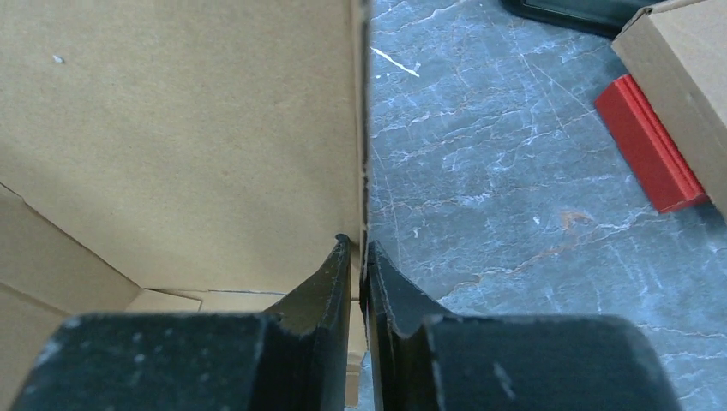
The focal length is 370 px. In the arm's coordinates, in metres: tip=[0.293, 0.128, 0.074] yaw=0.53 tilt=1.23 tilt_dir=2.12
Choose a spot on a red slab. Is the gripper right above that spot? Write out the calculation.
Red slab: pixel (669, 184)
Going straight down, the gripper lands at: (357, 248)
Offset right in the picture ≈ 0.171 m
Offset up in the picture ≈ 0.046 m
Picture right, in the arm's axes = (cos(yaw), sin(yaw)) = (cos(0.53), sin(0.53)) = (0.863, 0.506)
Picture up, in the arm's axes = (-sin(yaw), cos(yaw)) = (-0.506, 0.863)
Move = offset right * picture right + offset up * picture up = 0.171 * (0.863, 0.506) + 0.046 * (-0.506, 0.863) = (0.124, 0.126) m
New position = tip + move = (0.293, 0.128) + (0.124, 0.126) = (0.417, 0.254) m
Distance to move = sqrt(0.124^2 + 0.126^2) = 0.177 m
Lined up (within 0.02 m)? 0.177 >= 0.02, so no
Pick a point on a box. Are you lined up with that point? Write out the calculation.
Box: pixel (669, 47)
Going straight down, the gripper lands at: (357, 248)
Offset right in the picture ≈ 0.163 m
Offset up in the picture ≈ 0.110 m
Picture right, in the arm's axes = (cos(yaw), sin(yaw)) = (cos(0.53), sin(0.53)) = (0.863, 0.506)
Picture up, in the arm's axes = (-sin(yaw), cos(yaw)) = (-0.506, 0.863)
Move = offset right * picture right + offset up * picture up = 0.163 * (0.863, 0.506) + 0.110 * (-0.506, 0.863) = (0.085, 0.177) m
New position = tip + move = (0.293, 0.128) + (0.085, 0.177) = (0.378, 0.305) m
Distance to move = sqrt(0.085^2 + 0.177^2) = 0.196 m
Lined up (within 0.02 m)? 0.196 >= 0.02, so no
